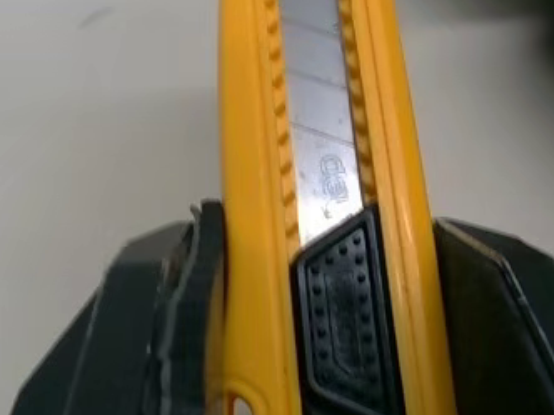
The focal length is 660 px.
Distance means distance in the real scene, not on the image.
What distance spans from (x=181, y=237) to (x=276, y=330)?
0.058ft

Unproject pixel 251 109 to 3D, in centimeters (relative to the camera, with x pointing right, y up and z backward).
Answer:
(-0.4, 1.5, -10.6)

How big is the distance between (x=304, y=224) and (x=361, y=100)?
25 mm

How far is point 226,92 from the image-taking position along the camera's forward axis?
4.33 inches

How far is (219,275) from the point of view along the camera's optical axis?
3.21 inches

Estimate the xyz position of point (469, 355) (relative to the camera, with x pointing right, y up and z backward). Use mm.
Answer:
(23, -18, -76)

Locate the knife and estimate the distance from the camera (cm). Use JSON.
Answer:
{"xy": [312, 124], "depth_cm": 10.5}

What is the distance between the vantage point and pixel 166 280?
72mm

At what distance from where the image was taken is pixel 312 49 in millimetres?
114

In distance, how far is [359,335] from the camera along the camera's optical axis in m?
0.086

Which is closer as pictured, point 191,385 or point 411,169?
point 191,385

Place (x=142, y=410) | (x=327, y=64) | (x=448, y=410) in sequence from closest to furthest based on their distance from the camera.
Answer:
(x=142, y=410), (x=448, y=410), (x=327, y=64)

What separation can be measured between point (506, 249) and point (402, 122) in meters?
0.035

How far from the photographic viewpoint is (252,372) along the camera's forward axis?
0.278 ft

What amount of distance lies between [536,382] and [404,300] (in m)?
0.027

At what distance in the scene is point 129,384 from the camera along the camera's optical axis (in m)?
0.060

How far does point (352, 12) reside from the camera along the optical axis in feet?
0.381
